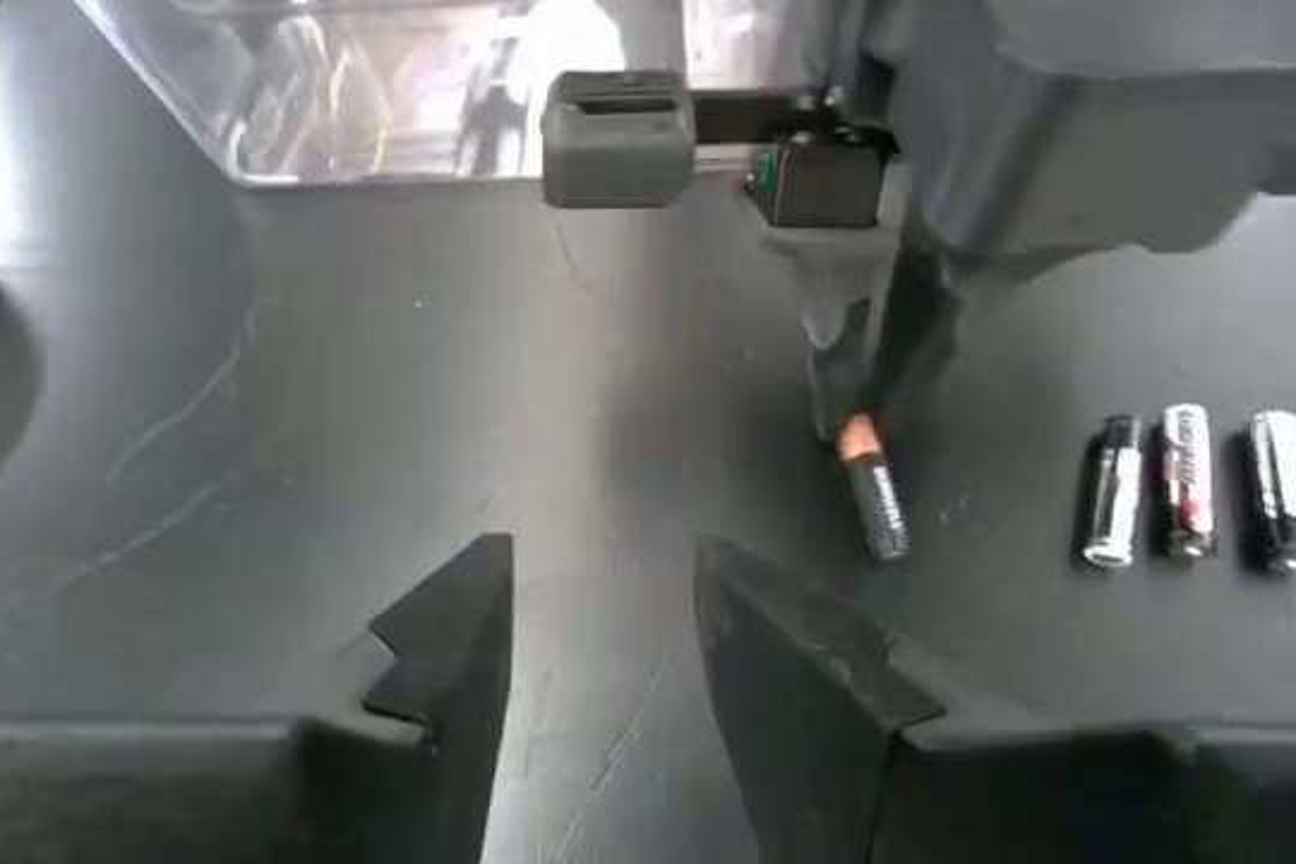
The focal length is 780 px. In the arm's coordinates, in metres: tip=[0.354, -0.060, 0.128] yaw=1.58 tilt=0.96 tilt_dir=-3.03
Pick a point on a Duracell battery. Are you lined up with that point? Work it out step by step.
Duracell battery: pixel (860, 452)
Where the gripper would land if lowered vertically: (642, 766)
Error right in the picture ≈ 0.070 m
Error up in the picture ≈ 0.078 m
Picture right, in the arm's axes = (cos(yaw), sin(yaw)) = (cos(1.58), sin(1.58)) = (-0.009, 1.000)
Picture up, in the arm's axes = (-sin(yaw), cos(yaw)) = (-1.000, -0.009)
Move = error right * picture right + error up * picture up = 0.070 * (-0.009, 1.000) + 0.078 * (-1.000, -0.009) = (-0.079, 0.069) m
Target = tip + move = (0.354, -0.060) + (-0.079, 0.069) = (0.275, 0.009) m
Length of the move = sqrt((-0.079)^2 + 0.069^2) = 0.105 m
Lined up (within 0.02 m)? 0.105 >= 0.02, so no
